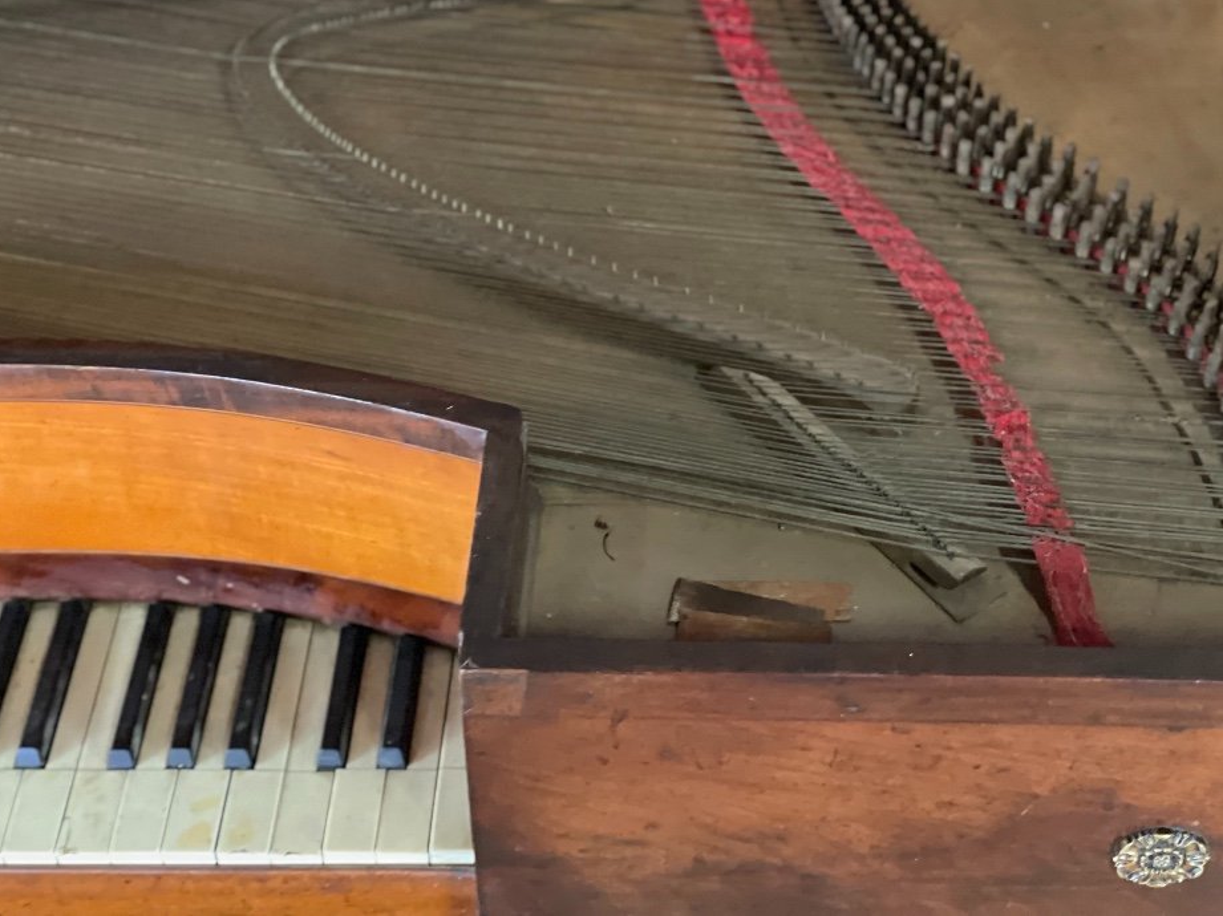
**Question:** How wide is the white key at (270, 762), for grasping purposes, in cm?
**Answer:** 2.1 centimeters

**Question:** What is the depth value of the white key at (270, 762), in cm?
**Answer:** 107.6 centimeters

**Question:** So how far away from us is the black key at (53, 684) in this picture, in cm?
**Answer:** 109.5 centimeters

